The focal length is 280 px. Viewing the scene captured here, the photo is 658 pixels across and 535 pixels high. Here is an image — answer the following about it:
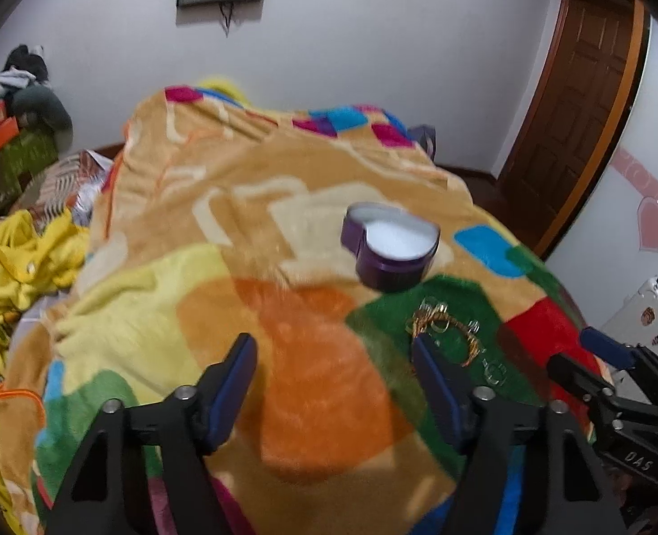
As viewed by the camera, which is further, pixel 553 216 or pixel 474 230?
pixel 553 216

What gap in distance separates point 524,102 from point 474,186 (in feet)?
2.725

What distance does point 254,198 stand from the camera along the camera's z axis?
1.016ft

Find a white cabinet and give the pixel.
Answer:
[648, 310]

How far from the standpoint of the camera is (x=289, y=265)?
0.244 metres

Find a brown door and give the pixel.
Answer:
(572, 113)

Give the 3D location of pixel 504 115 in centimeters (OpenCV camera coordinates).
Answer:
(129.8, -113.5, 151.8)

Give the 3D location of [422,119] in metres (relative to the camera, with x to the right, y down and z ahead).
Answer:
(0.578, -0.923, 1.471)

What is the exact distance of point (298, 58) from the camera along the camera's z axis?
106.5cm

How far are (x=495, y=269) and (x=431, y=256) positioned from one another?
9.9 cm

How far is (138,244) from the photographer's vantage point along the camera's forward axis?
0.250m

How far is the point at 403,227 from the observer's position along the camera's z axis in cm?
28.6

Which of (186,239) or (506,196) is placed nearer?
(186,239)

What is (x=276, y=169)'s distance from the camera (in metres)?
0.341

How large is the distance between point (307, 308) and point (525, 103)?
2.268 metres

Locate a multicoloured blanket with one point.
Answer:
(254,212)

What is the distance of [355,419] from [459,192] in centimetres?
57.5

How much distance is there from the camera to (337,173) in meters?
0.359

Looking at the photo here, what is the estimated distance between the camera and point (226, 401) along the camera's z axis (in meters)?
0.078

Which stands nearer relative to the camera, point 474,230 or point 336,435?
point 336,435

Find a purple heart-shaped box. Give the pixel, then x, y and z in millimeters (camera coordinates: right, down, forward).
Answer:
(391, 252), at (55, -13, 242)
